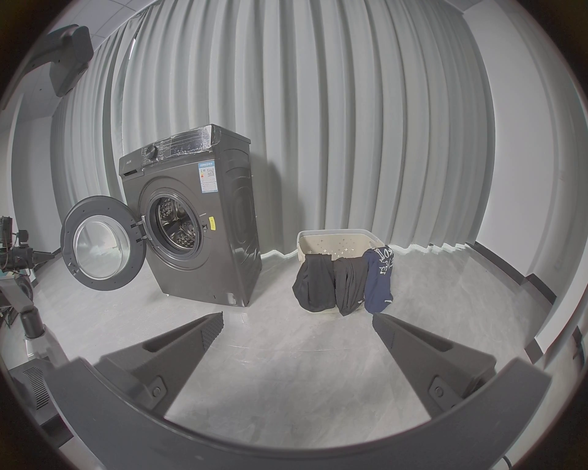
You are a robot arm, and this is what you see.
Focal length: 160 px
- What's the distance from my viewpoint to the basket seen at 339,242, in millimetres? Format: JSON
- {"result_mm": 838}
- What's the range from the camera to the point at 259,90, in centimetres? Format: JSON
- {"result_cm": 81.1}
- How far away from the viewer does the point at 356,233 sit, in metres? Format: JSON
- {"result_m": 0.819}
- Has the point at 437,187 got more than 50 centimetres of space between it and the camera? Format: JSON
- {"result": true}
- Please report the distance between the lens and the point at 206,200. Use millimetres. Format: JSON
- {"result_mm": 541}
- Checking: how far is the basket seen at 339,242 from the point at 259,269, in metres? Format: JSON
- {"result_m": 0.549}
